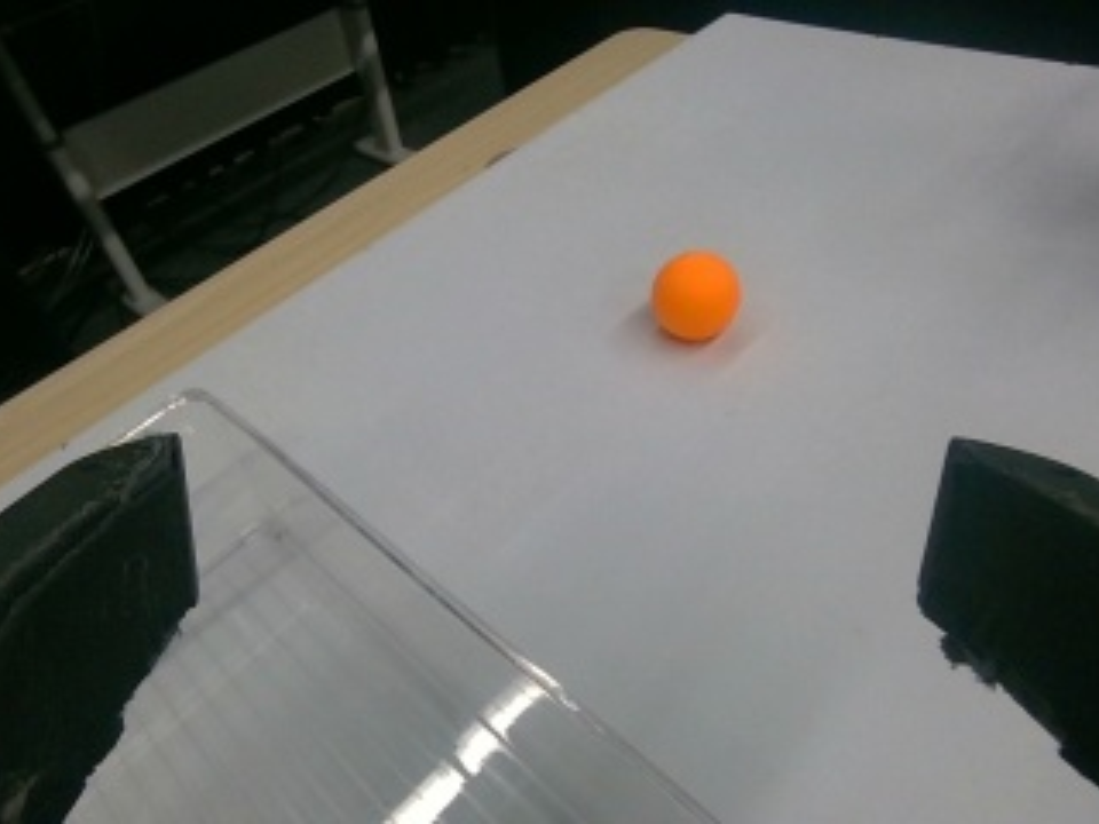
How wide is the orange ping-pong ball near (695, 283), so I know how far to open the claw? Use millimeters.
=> It measures about 40 mm.
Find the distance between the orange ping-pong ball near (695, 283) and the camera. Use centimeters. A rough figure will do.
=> Somewhere near 33 cm.
